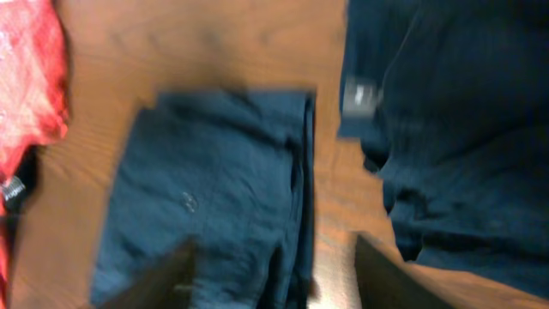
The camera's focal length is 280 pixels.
how far apart the surface at (508, 292) and the surface at (100, 264)
Give it in cm. Roughly is fine. Write numbers in words. -> forty-two centimetres
Does the camera see the surface at (100, 264) at a greater distance than the surface at (508, 292)? Write 1 for yes and 0 for no. -> 1
Between the surface at (311, 62) and the surface at (474, 49), what's the distance (cm)? Roughly is fine. Write numbers in words. -> seventeen centimetres
Give the depth of the surface at (416, 18) relative to the camera. Give it in cm. Roughly is fine. Write numbers in words. -> twenty-three centimetres
Which is nearer to us in this shot, the surface at (351, 238) or the surface at (311, 62)? -> the surface at (351, 238)
How far off is the surface at (474, 49) from whoever took this picture (cm)? Roughly is fine. Write numbers in words. -> twenty-three centimetres
